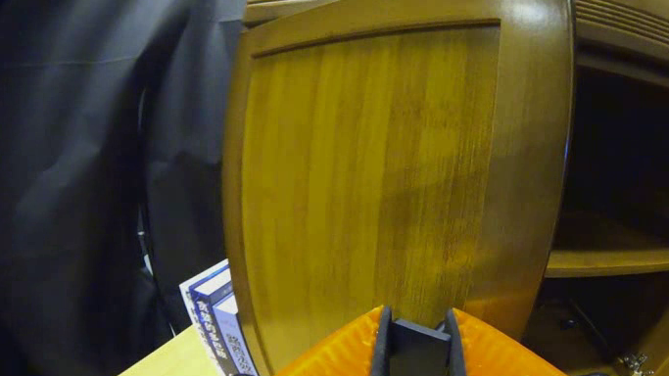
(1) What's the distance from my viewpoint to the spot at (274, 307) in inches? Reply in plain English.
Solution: I'd estimate 10.4 inches.
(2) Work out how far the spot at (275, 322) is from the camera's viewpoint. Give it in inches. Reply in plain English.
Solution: Maybe 10.6 inches.
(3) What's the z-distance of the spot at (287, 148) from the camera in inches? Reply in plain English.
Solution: Approximately 8.6 inches.
